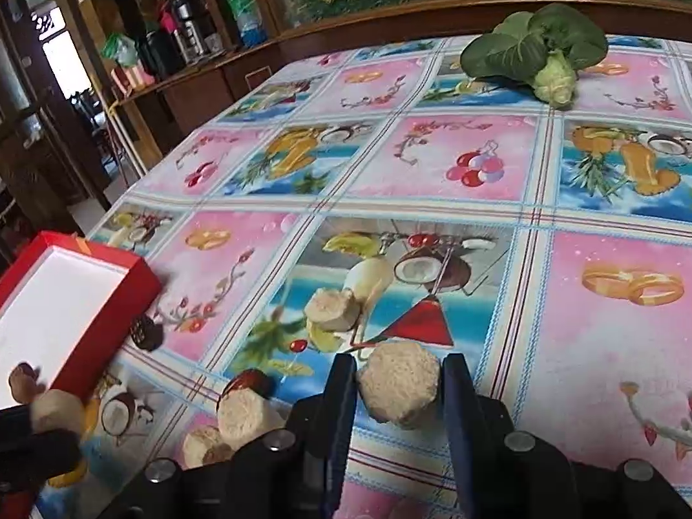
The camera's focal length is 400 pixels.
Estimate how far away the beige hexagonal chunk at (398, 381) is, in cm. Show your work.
True span ≈ 2.6 cm
Endpoints: (398, 339), (398, 426)
Apparent span = 426 − 339 = 87 px
Distance from the camera = focal length × true span ÷ apparent span = 400 × 2.6 ÷ 87 = 12.0 cm
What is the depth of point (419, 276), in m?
0.20
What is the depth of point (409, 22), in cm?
106.5
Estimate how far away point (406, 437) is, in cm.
14.5
